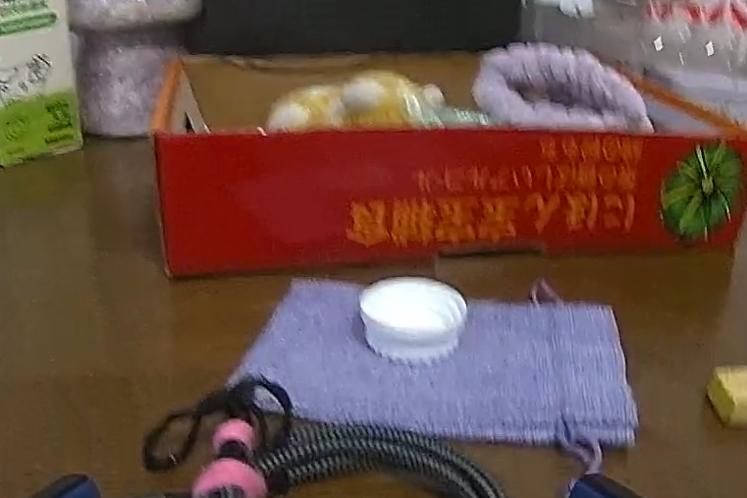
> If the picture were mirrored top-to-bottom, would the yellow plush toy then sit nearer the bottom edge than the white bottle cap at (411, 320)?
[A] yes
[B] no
[A]
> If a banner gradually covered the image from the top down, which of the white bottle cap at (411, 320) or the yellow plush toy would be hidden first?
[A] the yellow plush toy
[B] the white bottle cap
[A]
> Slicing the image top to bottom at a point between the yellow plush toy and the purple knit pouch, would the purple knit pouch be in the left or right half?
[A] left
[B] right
[B]
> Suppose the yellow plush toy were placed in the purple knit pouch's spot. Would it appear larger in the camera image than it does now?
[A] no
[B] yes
[B]
